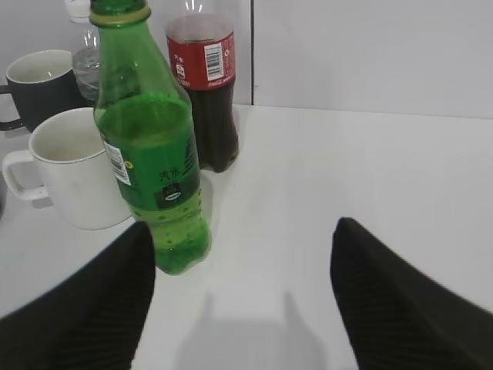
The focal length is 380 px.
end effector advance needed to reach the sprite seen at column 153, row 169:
4in
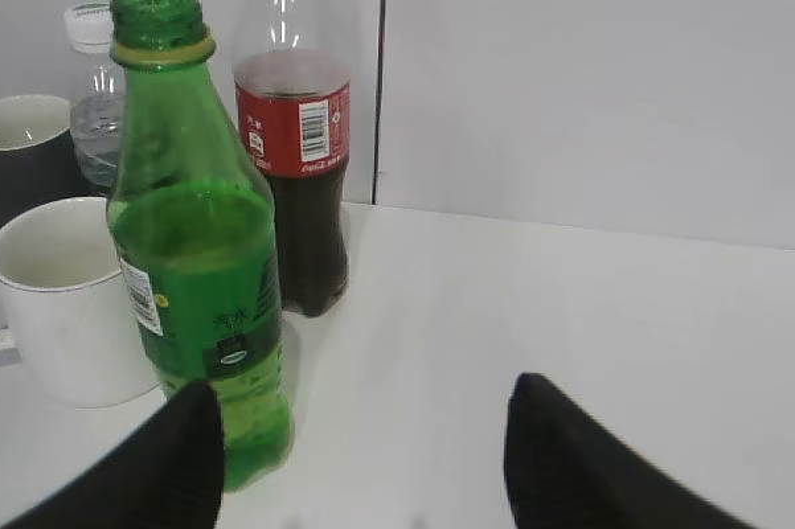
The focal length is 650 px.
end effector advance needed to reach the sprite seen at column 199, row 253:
4in
